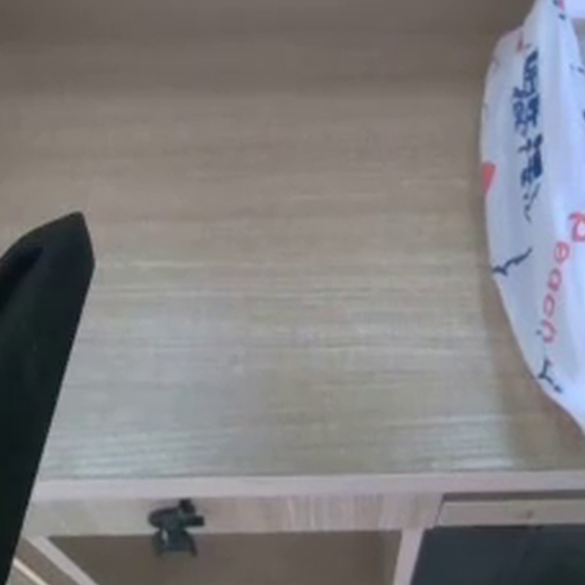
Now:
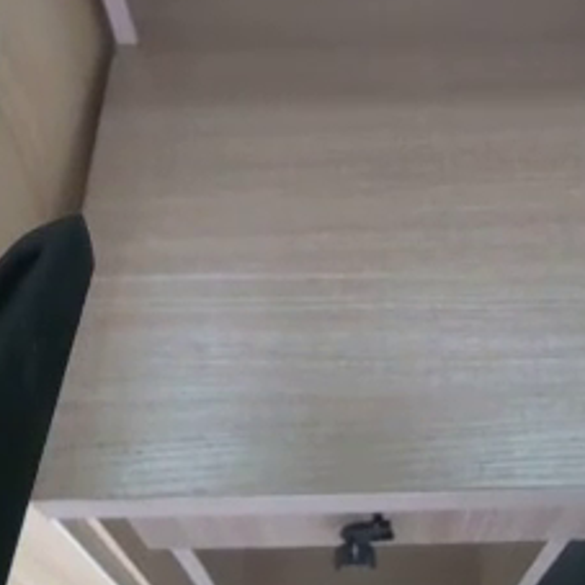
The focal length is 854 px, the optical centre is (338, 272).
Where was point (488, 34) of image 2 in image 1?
[342, 27]
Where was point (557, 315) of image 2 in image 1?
[371, 304]
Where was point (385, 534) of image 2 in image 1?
[194, 521]
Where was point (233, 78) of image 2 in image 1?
[82, 69]
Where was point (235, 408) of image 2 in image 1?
hidden
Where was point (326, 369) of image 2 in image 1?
[134, 356]
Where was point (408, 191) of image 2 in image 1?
[240, 181]
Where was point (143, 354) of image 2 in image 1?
out of view
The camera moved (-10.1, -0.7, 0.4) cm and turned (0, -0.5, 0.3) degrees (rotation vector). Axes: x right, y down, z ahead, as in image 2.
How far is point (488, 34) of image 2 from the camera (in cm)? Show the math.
Match in image 1: (342, 27)
Lens distortion: small
Corrected for the turn = (342, 27) rotated by (0, 0.5, -0.3) degrees = (348, 27)
Parallax in x = 348 - 488 = -140 px
Pixels from centre = 348 - 338 = 10 px
Depth = (focal length · move right - pixels from centre · move ahead) / parallax = (854 · (-10.1) - 10 · 0.4) / (-140) = (-8625.4 - 4) / (-140) = -8629.4 / (-140) = 61.6 cm
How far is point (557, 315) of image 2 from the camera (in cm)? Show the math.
Match in image 1: (371, 304)
Lens distortion: small
Corrected for the turn = (371, 304) rotated by (0, 0.5, -0.3) degrees = (379, 304)
Parallax in x = 379 - 557 = -178 px
Pixels from centre = 379 - 338 = 41 px
Depth = (focal length · move right - pixels from centre · move ahead) / parallax = (854 · (-10.1) - 41 · 0.4) / (-178) = (-8625.4 - 16.4) / (-178) = -8641.8 / (-178) = 48.5 cm
